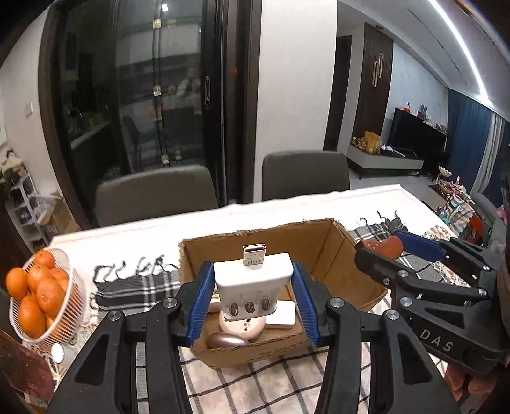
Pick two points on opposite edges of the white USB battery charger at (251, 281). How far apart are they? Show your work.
True size ≈ 4.4 cm
Opposite edges: (217, 288), (292, 273)
Apparent size = √((292 − 217)² + (288 − 273)²) = 76 px
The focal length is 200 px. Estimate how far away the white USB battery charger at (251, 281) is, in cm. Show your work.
Depth = focal length × true size / apparent size = 200 × 4.4 / 76 = 11.6 cm
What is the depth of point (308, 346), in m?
0.266
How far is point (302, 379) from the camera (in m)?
0.219
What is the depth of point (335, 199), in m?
0.619
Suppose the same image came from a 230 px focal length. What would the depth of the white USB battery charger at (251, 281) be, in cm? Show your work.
Depth = focal length × true size / apparent size = 230 × 4.4 / 76 = 13.3 cm
